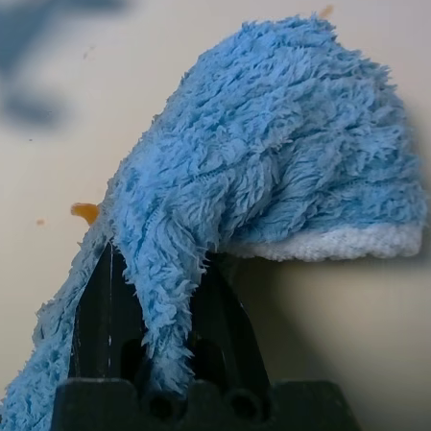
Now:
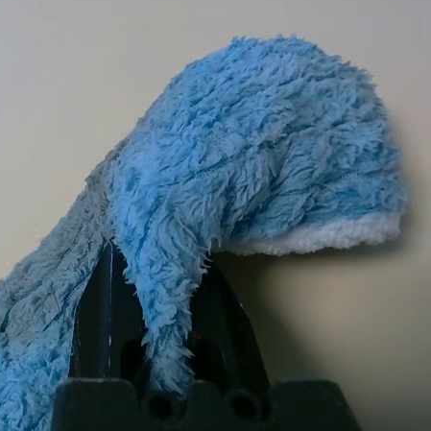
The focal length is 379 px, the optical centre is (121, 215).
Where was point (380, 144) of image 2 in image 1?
moved
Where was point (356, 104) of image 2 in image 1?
moved
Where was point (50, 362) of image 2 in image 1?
moved
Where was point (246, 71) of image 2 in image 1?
moved
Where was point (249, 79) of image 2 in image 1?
moved
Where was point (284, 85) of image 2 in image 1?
moved
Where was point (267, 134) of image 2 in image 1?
moved
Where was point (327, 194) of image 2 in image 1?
moved
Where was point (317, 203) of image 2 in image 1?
moved
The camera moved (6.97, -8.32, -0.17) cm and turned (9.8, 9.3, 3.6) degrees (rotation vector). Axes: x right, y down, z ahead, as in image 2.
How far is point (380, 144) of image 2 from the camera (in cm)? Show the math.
Same point in image 1: it moved, so can't triangulate
Estimated depth ≈ 10.3 cm
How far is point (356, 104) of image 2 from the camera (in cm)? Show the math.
Same point in image 1: it moved, so can't triangulate
Estimated depth ≈ 10.6 cm
